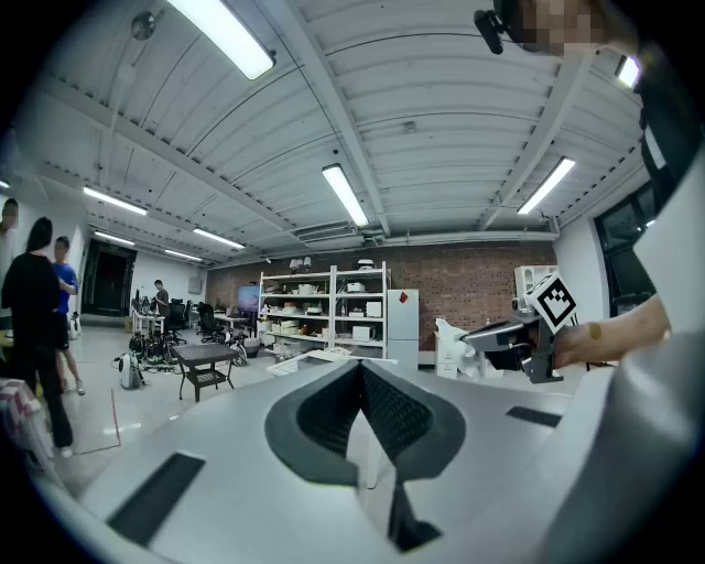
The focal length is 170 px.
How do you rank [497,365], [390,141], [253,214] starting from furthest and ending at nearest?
[253,214], [390,141], [497,365]

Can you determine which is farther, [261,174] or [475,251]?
[475,251]

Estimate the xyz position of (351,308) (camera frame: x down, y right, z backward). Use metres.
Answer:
(0.625, -0.109, -3.632)

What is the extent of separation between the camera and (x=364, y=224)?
8.326 ft

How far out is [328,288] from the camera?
11.993ft

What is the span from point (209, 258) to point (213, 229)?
7.479 ft

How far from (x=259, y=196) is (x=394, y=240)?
254.6cm

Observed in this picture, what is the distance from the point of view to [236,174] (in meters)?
1.77

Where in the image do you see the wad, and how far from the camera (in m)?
[467,355], 0.243 m

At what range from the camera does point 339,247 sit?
12.393 ft

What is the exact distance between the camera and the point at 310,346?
353.5 cm

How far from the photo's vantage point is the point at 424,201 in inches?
97.82

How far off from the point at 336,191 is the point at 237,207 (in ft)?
6.96

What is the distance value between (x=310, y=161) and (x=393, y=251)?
2427 mm

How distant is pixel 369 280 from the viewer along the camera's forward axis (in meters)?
3.63

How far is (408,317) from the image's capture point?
105.59 inches

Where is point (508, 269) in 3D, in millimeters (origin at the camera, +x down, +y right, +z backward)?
(-236, 3121, -2735)

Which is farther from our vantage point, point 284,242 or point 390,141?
point 284,242
